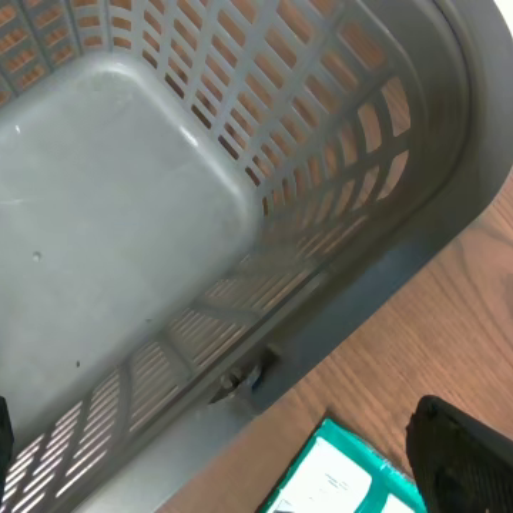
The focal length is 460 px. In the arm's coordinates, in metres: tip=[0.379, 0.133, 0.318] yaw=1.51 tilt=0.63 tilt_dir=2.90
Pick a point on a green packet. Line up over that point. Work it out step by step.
Green packet: pixel (348, 478)
Where the gripper would land: (176, 381)
Error right in the image ~ 0.172 m
Error up in the image ~ -0.109 m
Image right, in the arm's axes = (cos(yaw), sin(yaw)) = (cos(1.51), sin(1.51)) = (0.061, 0.998)
Image up, in the arm's axes = (-sin(yaw), cos(yaw)) = (-0.998, 0.061)
Move = error right * image right + error up * image up = 0.172 * (0.061, 0.998) + (-0.109) * (-0.998, 0.061) = (0.119, 0.165) m
New position = tip + move = (0.379, 0.133) + (0.119, 0.165) = (0.498, 0.298) m
Length of the move = sqrt(0.119**2 + 0.165**2) = 0.203 m
Lined up before the move (within 0.02 m)? 0.203 >= 0.02, so no
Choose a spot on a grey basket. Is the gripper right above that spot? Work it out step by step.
Grey basket: pixel (34, 257)
Where the gripper would land: (176, 381)
Error right in the image ~ -0.109 m
Error up in the image ~ 0.081 m
Image right, in the arm's axes = (cos(yaw), sin(yaw)) = (cos(1.51), sin(1.51)) = (0.061, 0.998)
Image up, in the arm's axes = (-sin(yaw), cos(yaw)) = (-0.998, 0.061)
Move = error right * image right + error up * image up = -0.109 * (0.061, 0.998) + 0.081 * (-0.998, 0.061) = (-0.087, -0.104) m
New position = tip + move = (0.379, 0.133) + (-0.087, -0.104) = (0.292, 0.029) m
Length of the move = sqrt((-0.087)**2 + (-0.104)**2) = 0.136 m
Lined up (within 0.02 m)? 0.136 >= 0.02, so no
